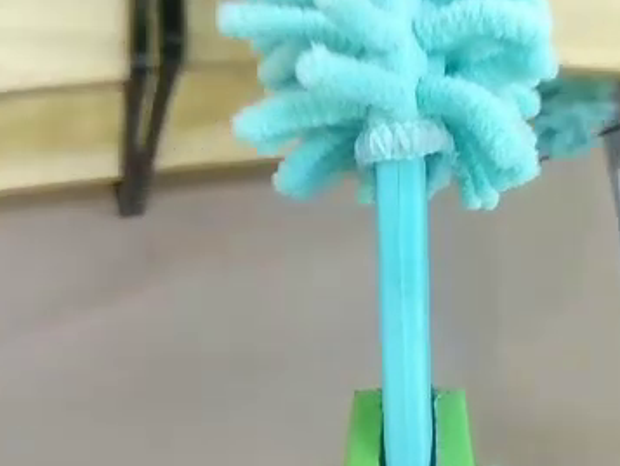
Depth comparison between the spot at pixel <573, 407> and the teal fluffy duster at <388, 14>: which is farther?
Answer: The spot at pixel <573, 407>
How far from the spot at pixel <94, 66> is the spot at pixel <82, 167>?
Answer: 7.1 inches
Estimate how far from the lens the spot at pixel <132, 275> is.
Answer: 23.0 inches
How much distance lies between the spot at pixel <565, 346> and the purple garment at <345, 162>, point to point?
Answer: Purple garment not visible
